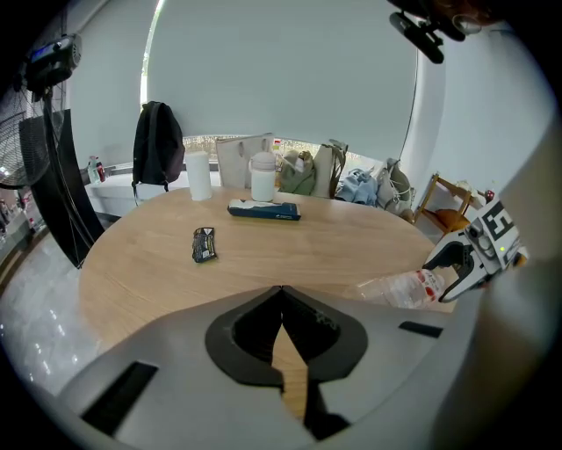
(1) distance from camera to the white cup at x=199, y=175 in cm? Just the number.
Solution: 32.0
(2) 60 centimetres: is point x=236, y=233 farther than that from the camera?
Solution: nope
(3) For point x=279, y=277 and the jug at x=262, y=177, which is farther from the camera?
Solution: jug at x=262, y=177
